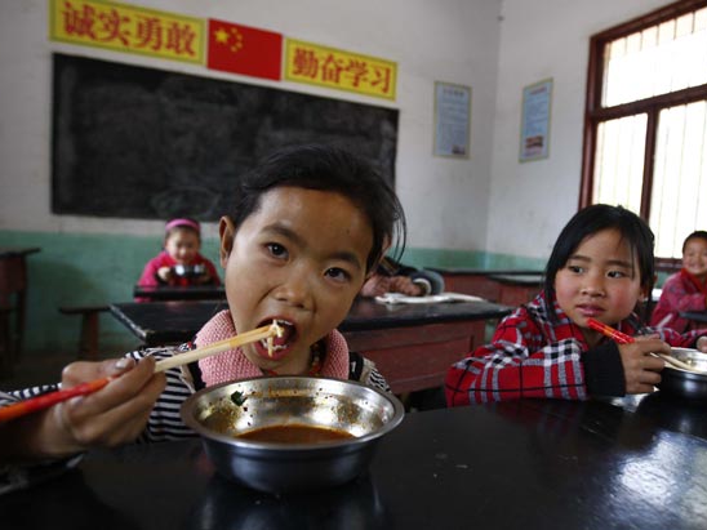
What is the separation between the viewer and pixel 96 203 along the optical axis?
14.7 feet

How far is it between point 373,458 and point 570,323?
39.0 inches

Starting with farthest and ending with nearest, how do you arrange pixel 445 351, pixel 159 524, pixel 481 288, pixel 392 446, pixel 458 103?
pixel 458 103 > pixel 481 288 > pixel 445 351 > pixel 392 446 > pixel 159 524

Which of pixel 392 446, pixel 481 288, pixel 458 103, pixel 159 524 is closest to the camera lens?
pixel 159 524

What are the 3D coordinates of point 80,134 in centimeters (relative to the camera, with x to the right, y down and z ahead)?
(-237, -113, 438)

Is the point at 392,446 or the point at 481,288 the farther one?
the point at 481,288

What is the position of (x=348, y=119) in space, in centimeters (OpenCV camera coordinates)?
(-5, -162, 551)

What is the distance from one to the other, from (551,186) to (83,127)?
4.87 meters

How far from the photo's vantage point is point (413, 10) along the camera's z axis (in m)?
5.88

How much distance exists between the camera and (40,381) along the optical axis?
375cm

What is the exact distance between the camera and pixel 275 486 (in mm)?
538

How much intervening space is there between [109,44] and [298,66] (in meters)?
1.78

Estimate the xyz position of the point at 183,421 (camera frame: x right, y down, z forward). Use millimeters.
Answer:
(-189, 174, 559)

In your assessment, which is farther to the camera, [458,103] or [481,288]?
[458,103]

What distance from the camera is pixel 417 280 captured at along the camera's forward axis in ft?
10.1

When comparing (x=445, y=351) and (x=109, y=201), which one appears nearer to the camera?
(x=445, y=351)

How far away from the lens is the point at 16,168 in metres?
4.24

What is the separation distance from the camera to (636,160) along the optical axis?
16.3 ft

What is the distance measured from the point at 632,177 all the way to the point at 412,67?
9.03ft

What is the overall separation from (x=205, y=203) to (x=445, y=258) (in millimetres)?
3065

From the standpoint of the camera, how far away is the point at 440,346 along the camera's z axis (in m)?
2.46

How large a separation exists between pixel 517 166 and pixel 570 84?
1.12m

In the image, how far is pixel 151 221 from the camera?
4736mm
